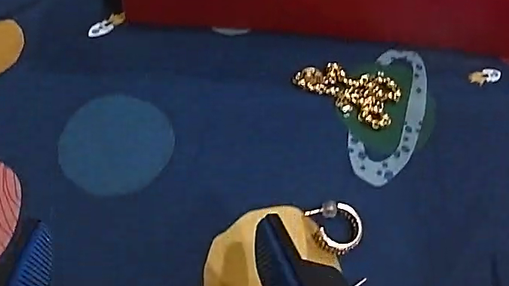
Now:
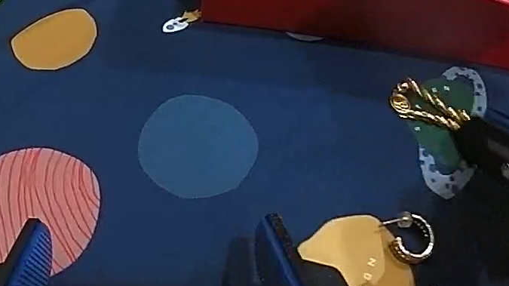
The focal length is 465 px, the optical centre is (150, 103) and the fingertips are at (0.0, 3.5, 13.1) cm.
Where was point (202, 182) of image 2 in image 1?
[117, 179]
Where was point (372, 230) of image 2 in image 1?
[294, 221]
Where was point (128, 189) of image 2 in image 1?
[47, 189]
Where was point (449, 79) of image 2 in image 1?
[384, 64]
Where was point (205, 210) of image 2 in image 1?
[120, 206]
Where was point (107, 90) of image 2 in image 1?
[30, 97]
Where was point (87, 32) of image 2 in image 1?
[15, 42]
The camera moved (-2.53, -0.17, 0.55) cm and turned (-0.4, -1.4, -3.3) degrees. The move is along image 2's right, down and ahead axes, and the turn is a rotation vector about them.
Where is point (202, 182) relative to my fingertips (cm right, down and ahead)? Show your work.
Same point in image 1: (117, 179)
Lens distortion: small
With the camera's turn undone = (117, 179) rotated by (0.4, 1.4, 3.3) degrees = (124, 174)
Shift in x = 124 - 202 = -78 px
Pixels from centre = 124 - 150 = -26 px
Depth = (focal length * move right - pixels from centre * move ahead) / shift = (465 * (-2.53) - (-26) * 0.55) / (-78) = (-1176.45 - (-14.3)) / (-78) = -1162.15 / (-78) = 14.9 cm
Right of the camera = (x - centre x) * depth / focal length = (202 - 150) * 14.9 / 465 = 1.7 cm
Down from the camera = (y - centre y) * depth / focal length = (182 - 103) * 14.9 / 465 = 2.5 cm
From the fingertips = (right, down, depth) - fingertips = (1.7, 2.5, 14.9) - (0.0, 3.5, 13.1) = (1.7, -1.0, 1.8) cm
If I closed now, would that point be between the fingertips? no
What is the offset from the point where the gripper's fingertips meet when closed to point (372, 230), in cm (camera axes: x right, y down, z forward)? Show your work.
Same point in image 1: (294, 221)
Lens distortion: too large to triangulate
Depth ~ 13.8 cm
Right of the camera ~ 7.4 cm
Down from the camera ~ 4.2 cm
From the fingertips = (right, down, depth) - fingertips = (7.4, 4.2, 13.8) - (0.0, 3.5, 13.1) = (7.4, 0.7, 0.7) cm
If I closed now, would that point be between the fingertips? no
